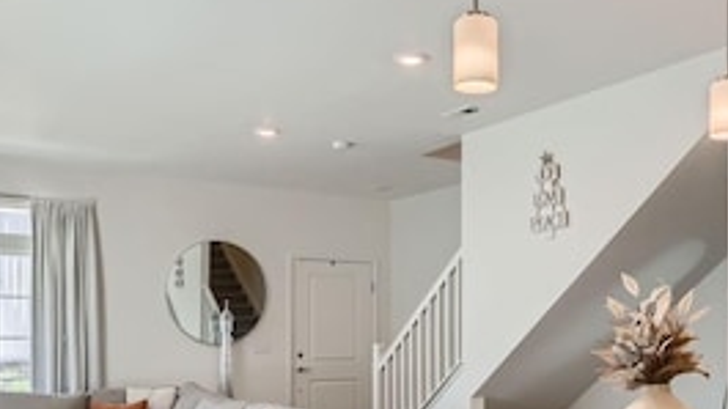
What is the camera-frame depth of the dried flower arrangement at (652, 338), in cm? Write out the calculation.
Opposite edges: (632, 275), (632, 390)
Physical size across the view ≈ 26.9 cm
Size in pixels = 390 − 275 = 115 px
Focal length ≈ 850 px
Depth = focal length × physical size / size in pixels = 850 × 26.9 / 115 = 198.8 cm
